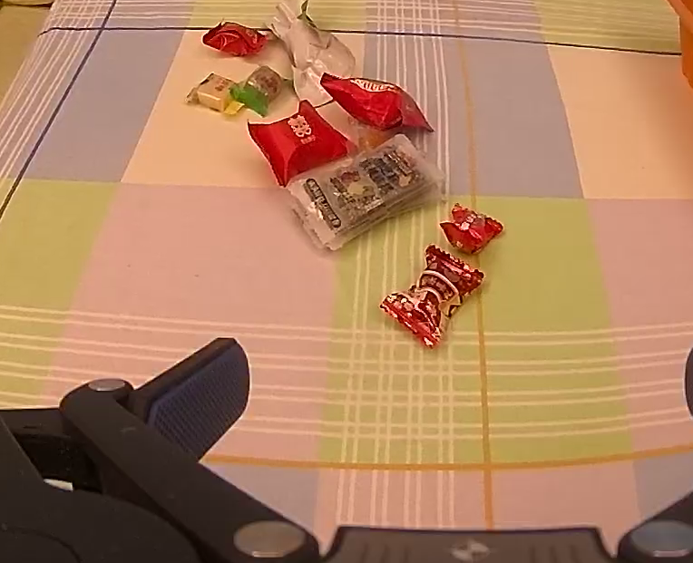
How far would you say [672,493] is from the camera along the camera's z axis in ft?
0.946

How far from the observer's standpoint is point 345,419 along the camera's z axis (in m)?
0.321

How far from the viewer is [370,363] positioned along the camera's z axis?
0.339 metres

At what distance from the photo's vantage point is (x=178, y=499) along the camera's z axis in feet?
0.241

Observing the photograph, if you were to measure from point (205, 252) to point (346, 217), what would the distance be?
3.29 inches

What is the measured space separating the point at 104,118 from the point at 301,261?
19.4 cm

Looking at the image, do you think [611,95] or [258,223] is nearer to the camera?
[258,223]

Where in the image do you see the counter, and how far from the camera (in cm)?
(577, 170), 42.0 cm

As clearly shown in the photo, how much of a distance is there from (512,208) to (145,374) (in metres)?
0.233

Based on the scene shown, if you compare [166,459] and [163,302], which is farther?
[163,302]

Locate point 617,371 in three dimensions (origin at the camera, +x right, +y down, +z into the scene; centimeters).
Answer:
(13.8, 5.0, 33.2)

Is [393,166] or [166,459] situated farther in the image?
[393,166]

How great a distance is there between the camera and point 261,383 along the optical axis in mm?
334

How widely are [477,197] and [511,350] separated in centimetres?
10.9

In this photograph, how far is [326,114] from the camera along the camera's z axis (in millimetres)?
453

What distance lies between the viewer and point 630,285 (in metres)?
0.363

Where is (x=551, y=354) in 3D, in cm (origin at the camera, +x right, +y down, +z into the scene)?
(10.5, 4.0, 34.0)

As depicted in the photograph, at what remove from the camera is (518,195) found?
40.7 centimetres
